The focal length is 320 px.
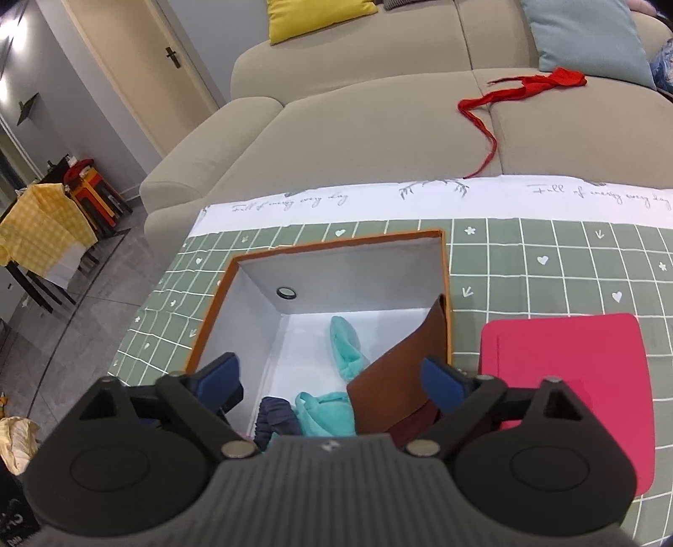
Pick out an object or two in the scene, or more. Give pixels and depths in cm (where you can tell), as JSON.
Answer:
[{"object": "tablecloth", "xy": [547, 261], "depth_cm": 30.2}, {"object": "dark navy scrunchie", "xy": [276, 417], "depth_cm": 25.9}, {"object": "red mat", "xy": [572, 379]}, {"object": "red ribbon", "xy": [505, 97], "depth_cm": 52.0}, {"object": "teal soft cloth", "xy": [347, 349], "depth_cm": 30.2}]

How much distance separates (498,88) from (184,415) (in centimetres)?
81.8

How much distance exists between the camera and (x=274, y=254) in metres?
0.298

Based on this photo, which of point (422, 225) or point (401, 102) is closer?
point (422, 225)

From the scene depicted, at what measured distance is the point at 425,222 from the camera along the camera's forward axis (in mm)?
408

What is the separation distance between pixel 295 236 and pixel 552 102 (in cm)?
61.5

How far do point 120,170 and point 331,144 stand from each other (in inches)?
86.60

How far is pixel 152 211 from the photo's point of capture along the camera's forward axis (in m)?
0.883

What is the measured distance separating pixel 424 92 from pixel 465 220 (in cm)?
51.0

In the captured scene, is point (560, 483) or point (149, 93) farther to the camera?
point (149, 93)

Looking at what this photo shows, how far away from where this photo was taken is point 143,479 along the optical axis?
44 mm

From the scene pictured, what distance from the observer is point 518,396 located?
85mm

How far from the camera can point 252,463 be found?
2.12 inches

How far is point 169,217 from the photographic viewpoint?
0.813 m

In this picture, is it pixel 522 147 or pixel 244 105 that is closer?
pixel 522 147

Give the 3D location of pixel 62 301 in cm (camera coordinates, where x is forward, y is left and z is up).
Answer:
(185.4, 218.1, -14.1)

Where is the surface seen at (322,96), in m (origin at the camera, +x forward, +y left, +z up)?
(0.919, 0.031, 0.625)

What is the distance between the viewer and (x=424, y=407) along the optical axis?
0.631 ft
